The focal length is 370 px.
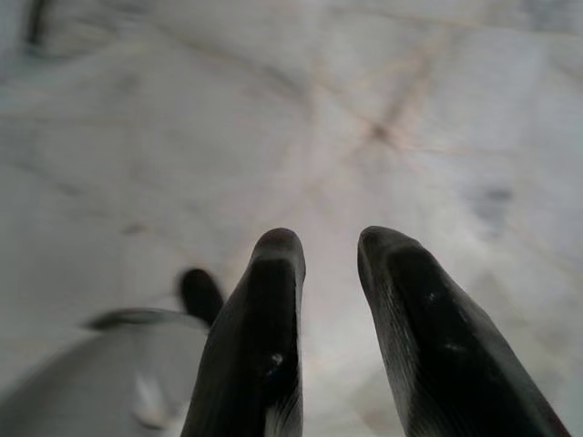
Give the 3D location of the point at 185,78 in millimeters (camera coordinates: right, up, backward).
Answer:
(-219, 282, -765)

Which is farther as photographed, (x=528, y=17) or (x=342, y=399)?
(x=528, y=17)

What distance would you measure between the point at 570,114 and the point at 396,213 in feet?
1.45

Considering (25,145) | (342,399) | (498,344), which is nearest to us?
(498,344)

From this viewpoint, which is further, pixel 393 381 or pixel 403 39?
pixel 403 39

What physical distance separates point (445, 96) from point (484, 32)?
0.17 meters

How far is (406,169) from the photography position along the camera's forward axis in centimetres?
69.5

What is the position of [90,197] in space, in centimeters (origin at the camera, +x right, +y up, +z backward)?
(-40.2, 3.4, -73.9)

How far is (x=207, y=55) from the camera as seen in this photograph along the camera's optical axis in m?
0.76

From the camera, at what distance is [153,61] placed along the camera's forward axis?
2.536 ft

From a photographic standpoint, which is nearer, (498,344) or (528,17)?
(498,344)

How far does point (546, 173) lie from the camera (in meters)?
0.75

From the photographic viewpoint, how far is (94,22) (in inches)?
30.61

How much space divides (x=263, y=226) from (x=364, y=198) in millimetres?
193

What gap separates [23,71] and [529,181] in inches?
42.21

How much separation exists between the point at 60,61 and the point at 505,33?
92.7cm

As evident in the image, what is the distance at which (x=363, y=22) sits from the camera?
0.73 metres

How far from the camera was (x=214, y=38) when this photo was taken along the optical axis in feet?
2.51

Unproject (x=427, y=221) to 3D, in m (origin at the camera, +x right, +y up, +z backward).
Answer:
(0.257, -0.014, -0.691)

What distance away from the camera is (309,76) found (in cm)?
71.2

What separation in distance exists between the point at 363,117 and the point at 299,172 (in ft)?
0.53

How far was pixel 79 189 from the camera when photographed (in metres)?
0.74

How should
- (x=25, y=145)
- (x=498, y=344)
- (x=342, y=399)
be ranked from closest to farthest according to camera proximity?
(x=498, y=344) → (x=342, y=399) → (x=25, y=145)
